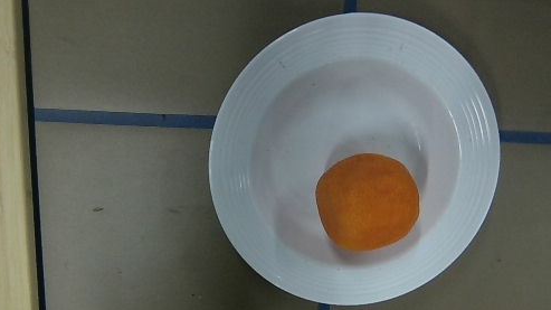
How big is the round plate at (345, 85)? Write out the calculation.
Physical span ≈ 22.3 cm
Opposite edges: (354, 13), (354, 303)
Span in pixels = 303 - 13 = 290 px
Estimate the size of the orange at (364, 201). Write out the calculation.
Physical span ≈ 7.2 cm
Opposite edges: (321, 216), (415, 185)
Span in pixels = sqrt((415 - 321)^2 + (216 - 185)^2) = 99 px
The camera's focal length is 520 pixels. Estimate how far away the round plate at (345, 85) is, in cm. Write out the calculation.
Depth = focal length * physical span / span in pixels = 520 * 22.3 / 290 = 40.0 cm
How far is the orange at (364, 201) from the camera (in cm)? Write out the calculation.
Depth = focal length * physical span / span in pixels = 520 * 7.2 / 99 = 37.8 cm
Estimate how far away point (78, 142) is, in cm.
40.6
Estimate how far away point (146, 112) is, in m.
0.404
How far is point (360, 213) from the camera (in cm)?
36.4
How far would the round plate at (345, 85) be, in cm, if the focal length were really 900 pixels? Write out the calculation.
Depth = focal length * physical span / span in pixels = 900 * 22.3 / 290 = 69.2 cm
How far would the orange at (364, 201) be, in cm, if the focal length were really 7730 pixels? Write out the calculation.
Depth = focal length * physical span / span in pixels = 7730 * 7.2 / 99 = 562.2 cm
